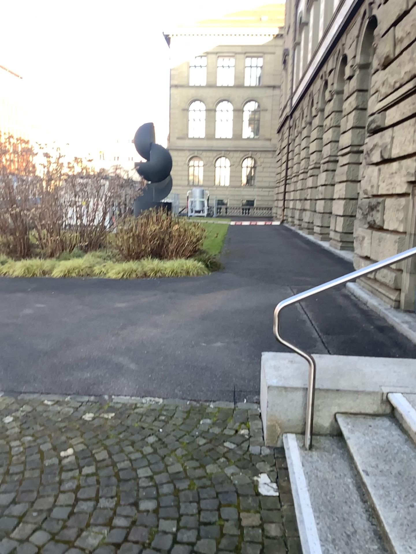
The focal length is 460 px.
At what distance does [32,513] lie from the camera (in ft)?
7.75

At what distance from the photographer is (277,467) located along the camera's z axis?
2.83m

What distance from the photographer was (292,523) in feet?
7.65

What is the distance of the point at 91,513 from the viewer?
2381mm

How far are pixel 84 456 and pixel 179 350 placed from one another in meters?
2.09

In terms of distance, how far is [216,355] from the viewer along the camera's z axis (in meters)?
4.86

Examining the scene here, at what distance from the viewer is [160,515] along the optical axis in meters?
2.38

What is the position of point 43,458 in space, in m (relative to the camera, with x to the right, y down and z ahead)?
(-1.04, 1.19, 2.90)

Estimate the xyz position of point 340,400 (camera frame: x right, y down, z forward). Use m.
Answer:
(0.85, 0.83, 2.93)

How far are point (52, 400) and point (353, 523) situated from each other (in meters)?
2.55

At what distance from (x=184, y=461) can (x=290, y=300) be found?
1225 mm

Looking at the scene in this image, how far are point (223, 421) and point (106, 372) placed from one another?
1451mm

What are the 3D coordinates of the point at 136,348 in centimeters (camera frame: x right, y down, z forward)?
(-77, 84, 497)

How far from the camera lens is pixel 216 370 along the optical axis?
14.7 feet

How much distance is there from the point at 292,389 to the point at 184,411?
100 centimetres

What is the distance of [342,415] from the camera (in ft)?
9.64

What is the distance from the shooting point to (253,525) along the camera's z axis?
231 cm
